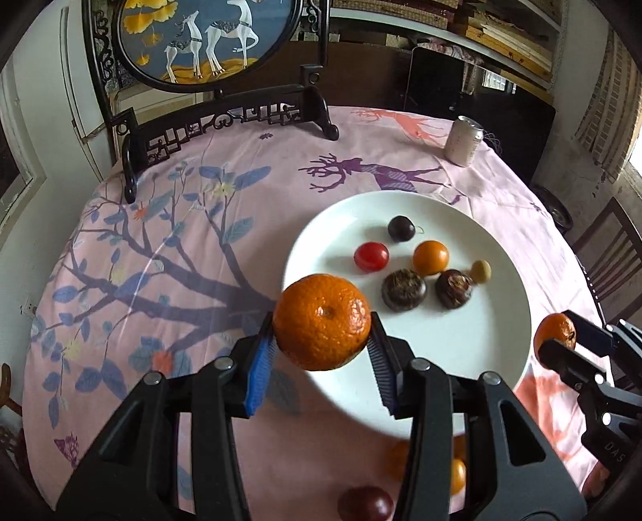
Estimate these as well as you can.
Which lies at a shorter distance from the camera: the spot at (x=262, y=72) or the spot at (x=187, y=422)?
The spot at (x=187, y=422).
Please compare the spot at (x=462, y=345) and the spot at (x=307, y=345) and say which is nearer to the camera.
The spot at (x=307, y=345).
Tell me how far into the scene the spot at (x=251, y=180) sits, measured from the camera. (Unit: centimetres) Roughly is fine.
Around 32 cm.
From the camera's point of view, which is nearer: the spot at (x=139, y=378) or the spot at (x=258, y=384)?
The spot at (x=258, y=384).
